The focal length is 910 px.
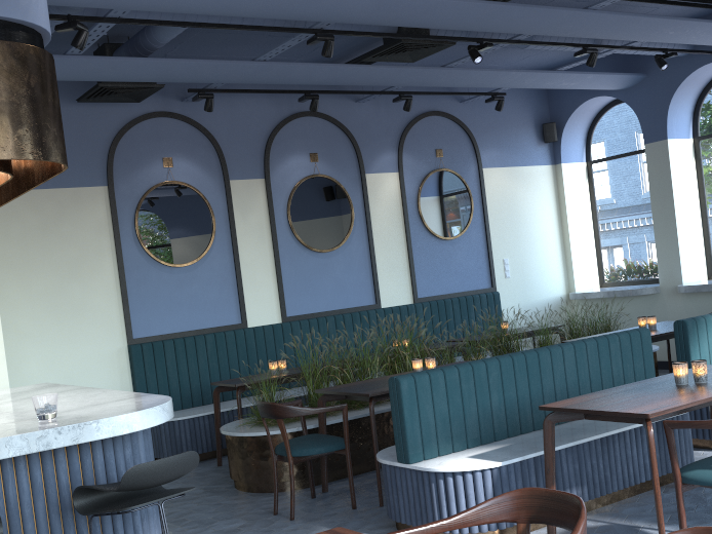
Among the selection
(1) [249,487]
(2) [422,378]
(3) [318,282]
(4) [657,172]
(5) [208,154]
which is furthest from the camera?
(4) [657,172]

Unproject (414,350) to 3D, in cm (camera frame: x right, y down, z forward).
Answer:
(53, 75, 816)

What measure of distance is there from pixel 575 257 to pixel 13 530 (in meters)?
9.56

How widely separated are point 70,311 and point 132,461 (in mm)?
4717

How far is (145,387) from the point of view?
8597 millimetres

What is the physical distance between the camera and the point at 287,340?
9.53 meters

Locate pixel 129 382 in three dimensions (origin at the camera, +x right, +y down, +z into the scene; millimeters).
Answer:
(-2167, 1105, 8601)

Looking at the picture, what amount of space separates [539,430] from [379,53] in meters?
3.95

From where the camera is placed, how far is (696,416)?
6.63 meters

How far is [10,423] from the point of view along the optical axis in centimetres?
378

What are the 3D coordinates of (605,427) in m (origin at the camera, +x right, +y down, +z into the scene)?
(1.52, 0.98, 5.55)

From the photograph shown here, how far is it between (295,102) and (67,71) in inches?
128

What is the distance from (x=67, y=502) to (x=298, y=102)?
6839 mm

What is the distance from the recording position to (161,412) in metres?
3.83

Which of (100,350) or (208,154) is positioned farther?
(208,154)

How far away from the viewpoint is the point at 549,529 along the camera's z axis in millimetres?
4761

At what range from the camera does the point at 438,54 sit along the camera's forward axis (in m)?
10.4

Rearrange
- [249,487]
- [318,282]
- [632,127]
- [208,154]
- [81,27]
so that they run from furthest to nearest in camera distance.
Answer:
[632,127], [318,282], [208,154], [249,487], [81,27]

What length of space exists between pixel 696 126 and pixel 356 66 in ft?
15.3

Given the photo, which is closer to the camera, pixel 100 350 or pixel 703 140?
pixel 100 350

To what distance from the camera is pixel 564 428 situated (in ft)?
18.6

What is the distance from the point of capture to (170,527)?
6.08 meters
